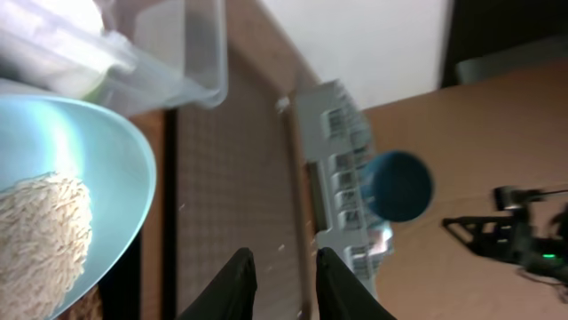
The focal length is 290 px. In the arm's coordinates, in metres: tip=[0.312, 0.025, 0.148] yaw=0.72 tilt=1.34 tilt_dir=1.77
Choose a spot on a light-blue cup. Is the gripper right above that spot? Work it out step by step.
Light-blue cup: pixel (64, 134)
Spot straight below the gripper: (36, 285)
Offset right in the image ≈ -0.021 m (measured in the arm's xy plane; from this camera angle, the point appears right of the landing spot)
Offset up in the image ≈ 0.081 m
Image right, in the arm's axes = (cos(yaw), sin(yaw)) = (cos(0.72), sin(0.72)) = (0.752, 0.659)
Image up, in the arm's axes = (-sin(yaw), cos(yaw)) = (-0.659, 0.752)
Move = offset right × image right + offset up × image up = -0.021 × (0.752, 0.659) + 0.081 × (-0.659, 0.752) = (-0.069, 0.047) m
New position = tip + move = (0.312, 0.025) + (-0.069, 0.047) = (0.243, 0.072) m
Length of the move = √((-0.069)² + 0.047²) = 0.083 m
Lined up (within 0.02 m)? 0.083 ≥ 0.02, so no
